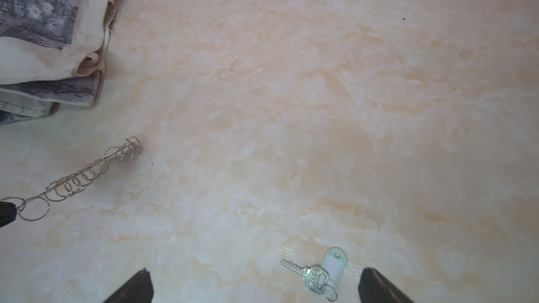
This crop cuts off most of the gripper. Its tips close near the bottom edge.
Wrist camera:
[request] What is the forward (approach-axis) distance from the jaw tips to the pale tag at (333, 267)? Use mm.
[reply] 105 mm
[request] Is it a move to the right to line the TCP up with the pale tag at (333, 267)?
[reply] Yep
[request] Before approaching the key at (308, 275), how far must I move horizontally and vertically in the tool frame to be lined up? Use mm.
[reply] Right by 59 mm and down by 129 mm
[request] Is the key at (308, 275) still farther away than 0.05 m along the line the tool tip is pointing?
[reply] Yep
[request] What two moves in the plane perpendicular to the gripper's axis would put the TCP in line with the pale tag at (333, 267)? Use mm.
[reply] Right by 87 mm and down by 120 mm
